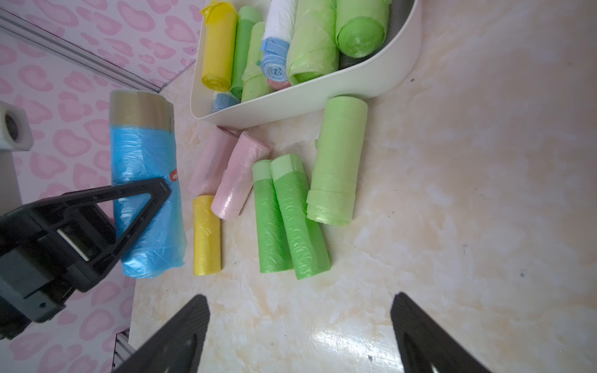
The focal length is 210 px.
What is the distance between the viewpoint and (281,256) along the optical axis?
27.4cm

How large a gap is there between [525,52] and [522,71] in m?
0.016

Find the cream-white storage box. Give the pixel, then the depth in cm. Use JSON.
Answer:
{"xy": [291, 106], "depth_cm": 28.3}

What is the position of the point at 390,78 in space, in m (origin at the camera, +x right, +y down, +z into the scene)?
(0.100, -0.107, 0.220)

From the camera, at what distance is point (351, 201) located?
235mm

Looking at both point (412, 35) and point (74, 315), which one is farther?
point (74, 315)

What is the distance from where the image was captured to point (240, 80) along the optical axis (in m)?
0.356

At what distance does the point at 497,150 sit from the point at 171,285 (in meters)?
0.605

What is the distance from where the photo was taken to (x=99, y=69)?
615mm

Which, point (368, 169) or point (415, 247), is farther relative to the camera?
point (368, 169)

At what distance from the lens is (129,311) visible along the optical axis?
25.54 inches

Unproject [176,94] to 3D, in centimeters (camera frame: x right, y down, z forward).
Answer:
(-35.0, -25.5, 61.3)

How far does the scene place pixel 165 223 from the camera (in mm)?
185

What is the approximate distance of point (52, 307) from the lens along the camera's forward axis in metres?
0.131

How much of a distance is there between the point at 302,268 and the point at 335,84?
0.192 meters

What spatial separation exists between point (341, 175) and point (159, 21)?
58.6cm

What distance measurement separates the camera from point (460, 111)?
0.208 metres
